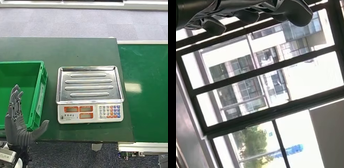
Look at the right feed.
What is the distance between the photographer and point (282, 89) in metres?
2.83

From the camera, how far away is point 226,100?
2.91 m

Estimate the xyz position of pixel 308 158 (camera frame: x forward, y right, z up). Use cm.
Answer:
(294.4, 62.8, -97.5)

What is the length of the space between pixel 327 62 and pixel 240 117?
4.130 feet

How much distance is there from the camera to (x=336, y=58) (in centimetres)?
272.1

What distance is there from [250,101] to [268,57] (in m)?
0.59

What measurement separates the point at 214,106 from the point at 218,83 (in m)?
0.32

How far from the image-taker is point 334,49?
2697 mm

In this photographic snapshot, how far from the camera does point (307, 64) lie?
2758 mm

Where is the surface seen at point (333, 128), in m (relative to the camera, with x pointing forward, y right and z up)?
(2.724, 0.878, -0.536)

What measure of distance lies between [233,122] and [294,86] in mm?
916

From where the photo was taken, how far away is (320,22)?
2675 mm

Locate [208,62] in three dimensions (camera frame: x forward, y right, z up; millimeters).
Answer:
(2847, -659, 271)

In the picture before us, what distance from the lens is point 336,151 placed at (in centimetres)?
274.4

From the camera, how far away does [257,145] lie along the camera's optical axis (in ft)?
9.80

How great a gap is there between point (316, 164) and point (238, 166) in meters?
1.05

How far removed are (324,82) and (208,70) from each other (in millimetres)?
1432

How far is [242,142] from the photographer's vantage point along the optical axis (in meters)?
3.00
